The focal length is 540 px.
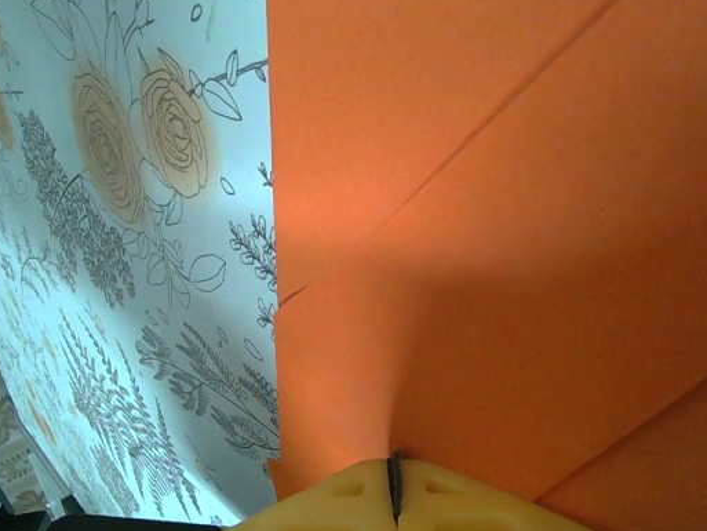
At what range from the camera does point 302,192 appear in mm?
87

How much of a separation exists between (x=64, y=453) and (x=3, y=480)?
0.31m

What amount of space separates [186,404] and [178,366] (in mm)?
15

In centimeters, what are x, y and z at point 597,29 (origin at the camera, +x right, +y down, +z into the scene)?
(2.2, -2.2, 4.8)

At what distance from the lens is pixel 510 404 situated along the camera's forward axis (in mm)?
69

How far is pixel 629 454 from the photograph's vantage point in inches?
2.33

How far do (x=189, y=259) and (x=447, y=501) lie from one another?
0.274 ft

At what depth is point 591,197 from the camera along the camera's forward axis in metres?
0.05

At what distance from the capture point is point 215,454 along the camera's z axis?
16.3cm

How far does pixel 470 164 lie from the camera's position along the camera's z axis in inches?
2.45

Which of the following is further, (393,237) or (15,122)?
(15,122)

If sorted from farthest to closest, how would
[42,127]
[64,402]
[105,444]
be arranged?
[64,402]
[105,444]
[42,127]

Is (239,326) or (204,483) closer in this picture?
(239,326)

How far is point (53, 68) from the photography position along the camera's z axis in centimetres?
15.4

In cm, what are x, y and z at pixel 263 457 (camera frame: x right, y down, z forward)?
(-2.3, 4.9, 13.6)

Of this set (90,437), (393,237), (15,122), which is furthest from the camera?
(90,437)

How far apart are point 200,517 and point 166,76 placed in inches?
6.40

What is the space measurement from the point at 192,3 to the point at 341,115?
40 millimetres

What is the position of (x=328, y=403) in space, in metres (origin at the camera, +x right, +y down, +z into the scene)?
(-0.005, 0.026, 0.101)

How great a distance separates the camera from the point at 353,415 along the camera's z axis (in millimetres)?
96

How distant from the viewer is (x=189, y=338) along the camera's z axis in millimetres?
146

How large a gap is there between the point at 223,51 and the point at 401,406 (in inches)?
2.55

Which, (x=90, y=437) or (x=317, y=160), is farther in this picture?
(x=90, y=437)
